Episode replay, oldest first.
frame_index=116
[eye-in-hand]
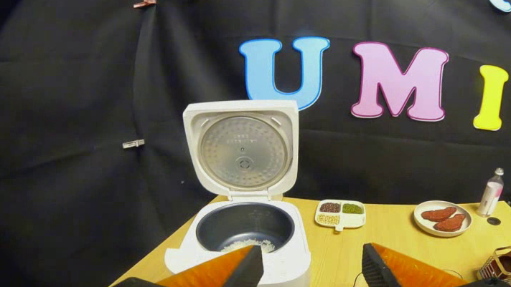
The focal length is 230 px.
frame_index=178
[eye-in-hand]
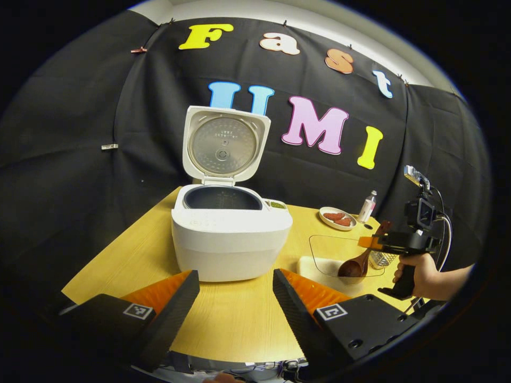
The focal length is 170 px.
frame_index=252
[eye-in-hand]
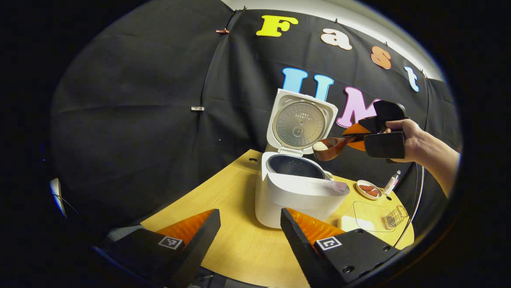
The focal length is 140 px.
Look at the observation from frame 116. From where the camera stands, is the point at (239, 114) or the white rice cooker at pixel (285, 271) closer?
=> The white rice cooker at pixel (285, 271).
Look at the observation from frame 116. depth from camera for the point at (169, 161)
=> 998mm.
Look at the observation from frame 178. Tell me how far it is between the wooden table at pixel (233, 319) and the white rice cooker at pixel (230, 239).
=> 187mm.
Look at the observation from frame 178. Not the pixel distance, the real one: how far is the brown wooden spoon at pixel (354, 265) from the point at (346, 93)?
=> 981mm.
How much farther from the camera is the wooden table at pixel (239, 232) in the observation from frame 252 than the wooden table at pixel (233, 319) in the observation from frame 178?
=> 68mm.
